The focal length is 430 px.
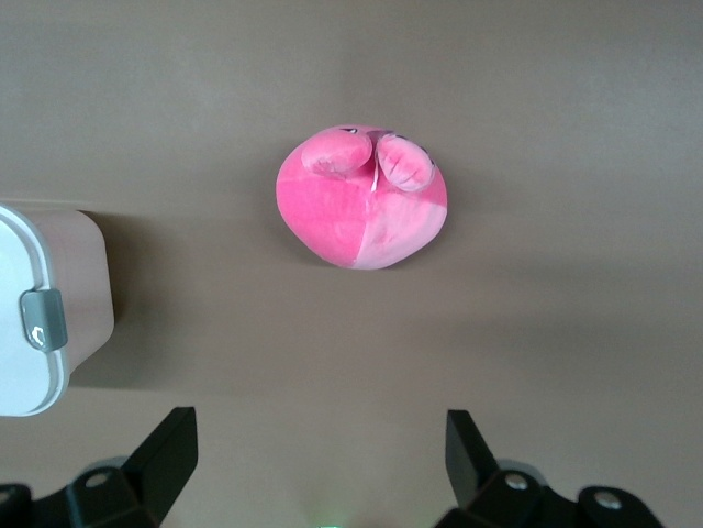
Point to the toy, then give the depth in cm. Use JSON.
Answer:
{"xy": [364, 204], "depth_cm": 39.1}

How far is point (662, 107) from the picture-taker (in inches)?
19.35

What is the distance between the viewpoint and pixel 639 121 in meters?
0.496

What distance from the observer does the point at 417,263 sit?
0.554 m

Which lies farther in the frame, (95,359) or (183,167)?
(95,359)

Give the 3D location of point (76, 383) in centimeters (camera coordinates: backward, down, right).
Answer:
(-62.5, 17.4, -41.2)

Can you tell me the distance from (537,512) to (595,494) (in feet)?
0.048

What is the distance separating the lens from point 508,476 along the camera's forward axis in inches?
4.13

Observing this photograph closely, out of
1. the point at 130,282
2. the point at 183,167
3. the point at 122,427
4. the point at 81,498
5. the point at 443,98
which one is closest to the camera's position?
the point at 81,498

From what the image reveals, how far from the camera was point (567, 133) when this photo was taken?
0.504 meters

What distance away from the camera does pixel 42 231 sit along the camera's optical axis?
1.434 ft

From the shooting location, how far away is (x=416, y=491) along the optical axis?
64.1 cm

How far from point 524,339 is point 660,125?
30.4 cm

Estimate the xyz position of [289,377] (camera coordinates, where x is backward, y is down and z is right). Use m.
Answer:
(-0.604, 0.159, -0.092)

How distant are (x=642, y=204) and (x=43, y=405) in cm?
73.3

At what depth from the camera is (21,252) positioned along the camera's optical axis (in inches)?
16.34

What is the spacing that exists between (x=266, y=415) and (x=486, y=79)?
535 mm
